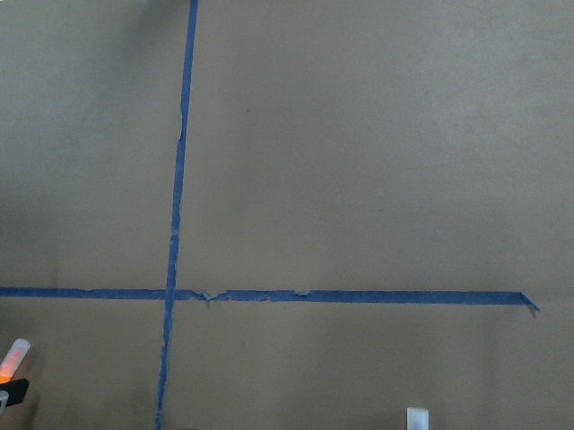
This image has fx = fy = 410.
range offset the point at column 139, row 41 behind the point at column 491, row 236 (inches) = 6.1
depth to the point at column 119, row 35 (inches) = 19.8
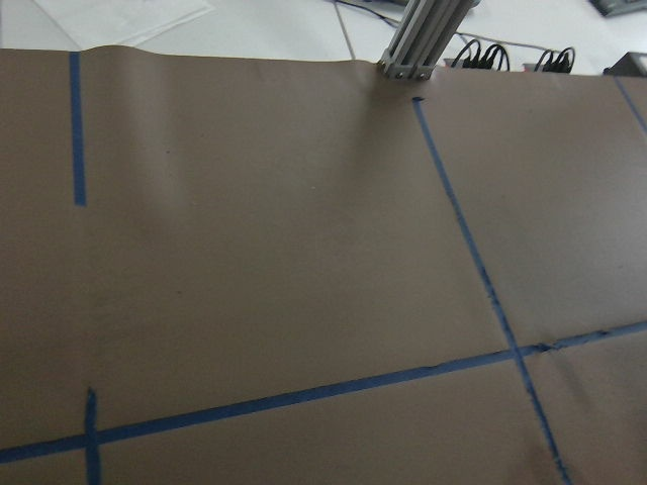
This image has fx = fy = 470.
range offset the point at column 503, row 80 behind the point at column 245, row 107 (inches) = 6.0
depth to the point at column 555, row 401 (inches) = 18.8
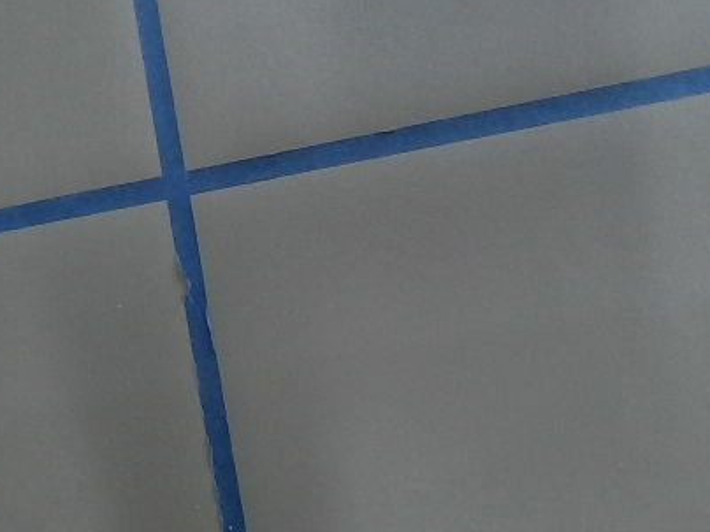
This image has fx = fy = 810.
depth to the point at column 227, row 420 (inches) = 13.1
